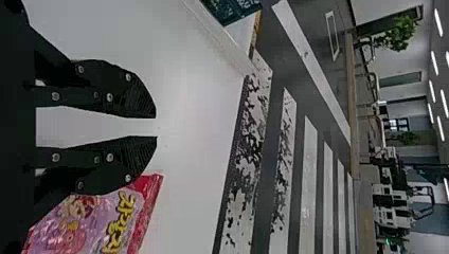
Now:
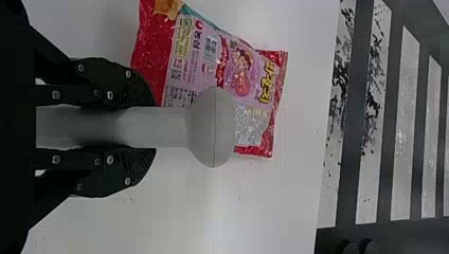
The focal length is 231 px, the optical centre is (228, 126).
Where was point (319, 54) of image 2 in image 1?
[209, 166]
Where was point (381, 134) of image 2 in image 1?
[289, 211]
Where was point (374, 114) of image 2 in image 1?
[283, 191]
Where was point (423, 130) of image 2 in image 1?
[322, 205]
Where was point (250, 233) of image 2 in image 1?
out of view
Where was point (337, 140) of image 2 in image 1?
[248, 218]
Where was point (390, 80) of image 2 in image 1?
[296, 161]
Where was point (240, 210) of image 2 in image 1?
out of view
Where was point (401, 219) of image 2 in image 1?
out of view
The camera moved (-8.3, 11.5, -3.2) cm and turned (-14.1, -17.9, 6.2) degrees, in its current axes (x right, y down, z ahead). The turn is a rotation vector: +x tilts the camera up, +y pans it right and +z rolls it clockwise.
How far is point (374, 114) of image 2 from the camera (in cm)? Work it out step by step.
In image 1: (283, 191)
Lens distortion: small
Without the rotation = (283, 191) rotated by (14.1, 17.9, -6.2) degrees = (369, 126)
Disparity in y = 126 - 114 = 12 px
Pixels from centre = 126 - 126 = 0 px
Depth = (focal length * move down - pixels from centre * move ahead) / disparity = (231 * 11.5 - 0 * (-3.2)) / 12 = (2656.5 - 0) / 12 = 2656.5 / 12 = 221.4 cm
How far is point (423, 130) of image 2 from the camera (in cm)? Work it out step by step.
In image 1: (322, 205)
Lens distortion: small
Without the rotation = (322, 205) rotated by (14.1, 17.9, -6.2) degrees = (421, 138)
Disparity in y = 138 - 130 = 8 px, too small to triangulate
Estimated depth ≈ 302.9 cm
